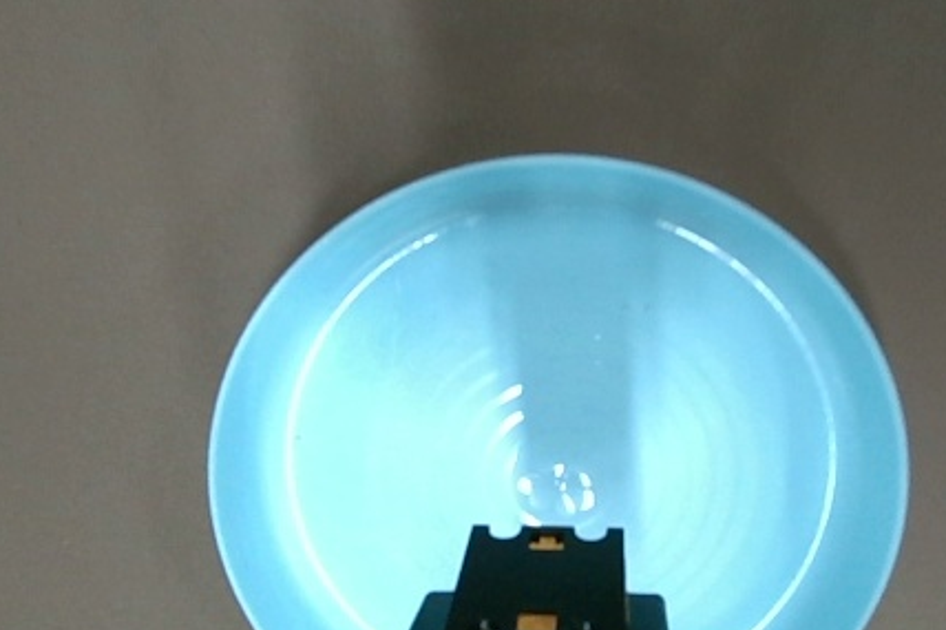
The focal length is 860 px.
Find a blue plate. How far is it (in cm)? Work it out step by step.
Pixel: (584, 343)
Edges: (217, 407), (905, 453)
Size in the image = √((905 - 217)² + (453 - 407)²) = 690 px
Real size ≈ 17.9 cm
Depth = focal length · real size / size in the image = 860 · 17.9 / 690 = 22.3 cm
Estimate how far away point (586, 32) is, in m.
0.209
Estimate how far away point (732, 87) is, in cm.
21.3
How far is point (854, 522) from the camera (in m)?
0.235
